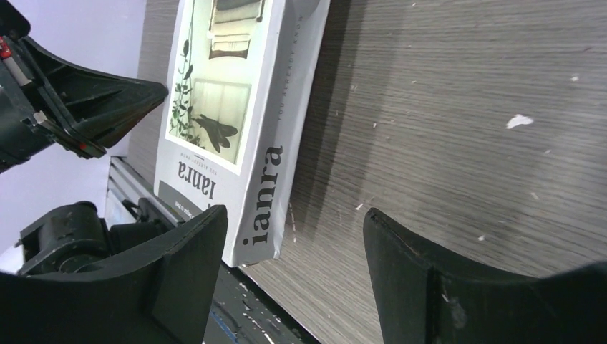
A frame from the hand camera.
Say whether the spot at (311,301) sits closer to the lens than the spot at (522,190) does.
No
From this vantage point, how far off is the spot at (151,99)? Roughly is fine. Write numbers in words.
Two hundred eighty-four millimetres
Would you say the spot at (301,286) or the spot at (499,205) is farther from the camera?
The spot at (301,286)
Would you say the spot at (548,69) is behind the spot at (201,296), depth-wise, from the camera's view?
Yes
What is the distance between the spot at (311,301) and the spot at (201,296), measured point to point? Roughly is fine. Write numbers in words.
One hundred fifty-five millimetres
